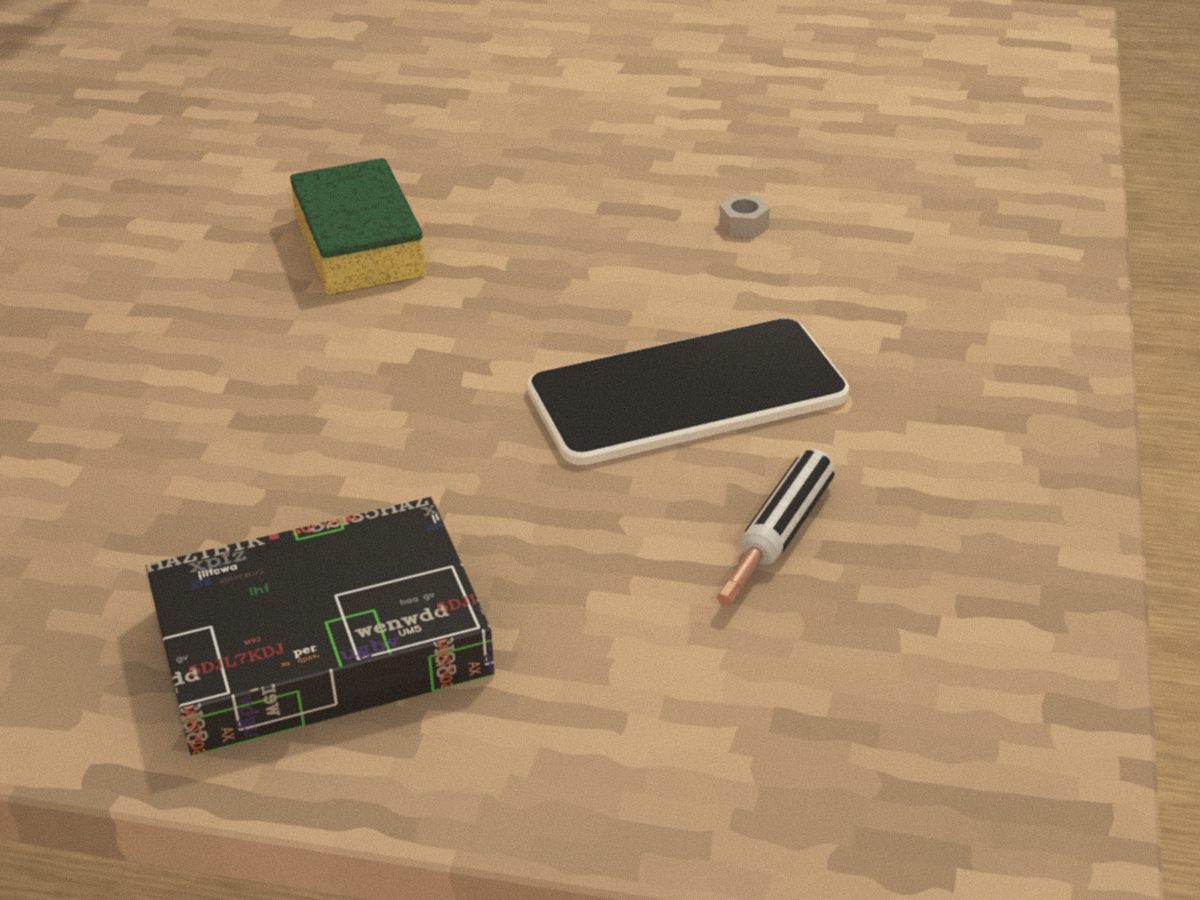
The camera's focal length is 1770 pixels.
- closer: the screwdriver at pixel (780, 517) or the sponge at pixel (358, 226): The screwdriver.
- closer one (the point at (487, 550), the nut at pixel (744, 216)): The point at (487, 550).
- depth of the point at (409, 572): 775mm.
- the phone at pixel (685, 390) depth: 910mm.
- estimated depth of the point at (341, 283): 992mm.
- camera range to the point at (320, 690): 734mm.
